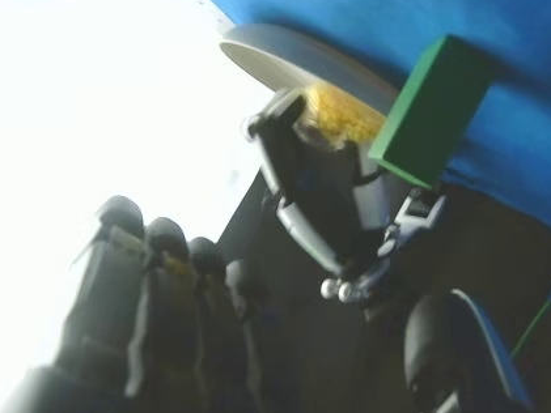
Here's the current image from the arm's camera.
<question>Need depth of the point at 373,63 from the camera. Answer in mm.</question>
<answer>254 millimetres</answer>
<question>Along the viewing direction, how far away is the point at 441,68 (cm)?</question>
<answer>17.0 centimetres</answer>
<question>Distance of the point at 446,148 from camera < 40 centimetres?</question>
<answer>yep</answer>
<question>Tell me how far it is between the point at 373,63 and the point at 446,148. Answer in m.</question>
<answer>0.096 metres</answer>
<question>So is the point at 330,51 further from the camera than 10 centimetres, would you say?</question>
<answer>yep</answer>
